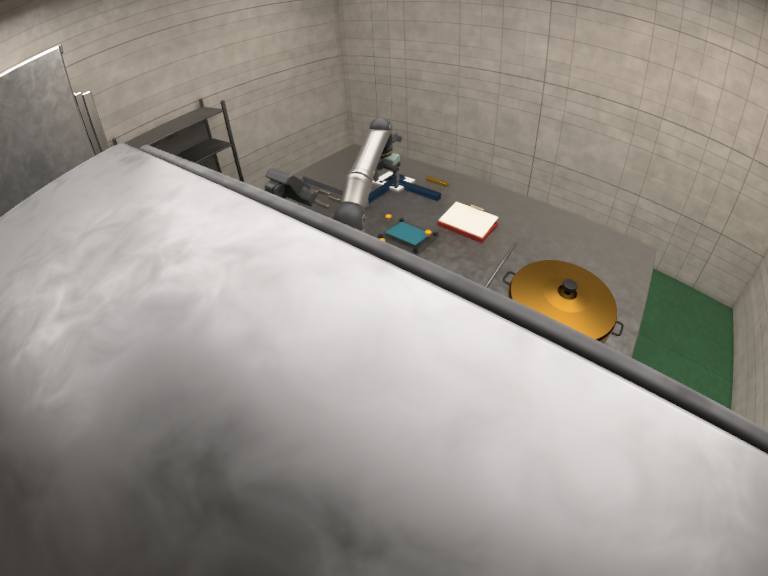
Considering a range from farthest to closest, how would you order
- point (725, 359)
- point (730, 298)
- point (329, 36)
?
1. point (329, 36)
2. point (730, 298)
3. point (725, 359)

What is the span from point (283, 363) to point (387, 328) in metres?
0.069

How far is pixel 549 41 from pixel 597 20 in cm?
48.9

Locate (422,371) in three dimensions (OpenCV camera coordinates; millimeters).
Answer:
(22, 48, 216)

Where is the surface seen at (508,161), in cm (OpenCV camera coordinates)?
(127.0, -129.1, 360.7)

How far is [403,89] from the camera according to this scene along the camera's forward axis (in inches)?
152.03

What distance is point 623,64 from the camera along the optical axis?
2.299 m

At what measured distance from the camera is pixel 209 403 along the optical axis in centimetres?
20.3

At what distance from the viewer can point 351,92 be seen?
433.6 centimetres

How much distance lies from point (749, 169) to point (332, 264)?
11.793 feet

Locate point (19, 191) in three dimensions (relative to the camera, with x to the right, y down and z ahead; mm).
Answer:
(-1738, -460, 1184)

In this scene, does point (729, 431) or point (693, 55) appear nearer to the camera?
point (729, 431)

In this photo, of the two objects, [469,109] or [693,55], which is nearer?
[693,55]

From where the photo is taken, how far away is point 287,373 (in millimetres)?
218

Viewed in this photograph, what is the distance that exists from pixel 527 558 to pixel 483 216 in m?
2.182

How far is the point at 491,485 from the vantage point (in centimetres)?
16.3

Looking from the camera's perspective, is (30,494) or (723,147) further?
(723,147)

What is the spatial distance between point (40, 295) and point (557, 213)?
256.9cm

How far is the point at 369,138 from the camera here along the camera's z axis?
3.769 feet

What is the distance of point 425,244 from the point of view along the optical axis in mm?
2086

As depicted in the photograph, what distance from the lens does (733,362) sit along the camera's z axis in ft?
7.338

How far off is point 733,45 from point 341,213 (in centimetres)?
319.9

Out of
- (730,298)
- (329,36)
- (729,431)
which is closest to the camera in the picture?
(729,431)
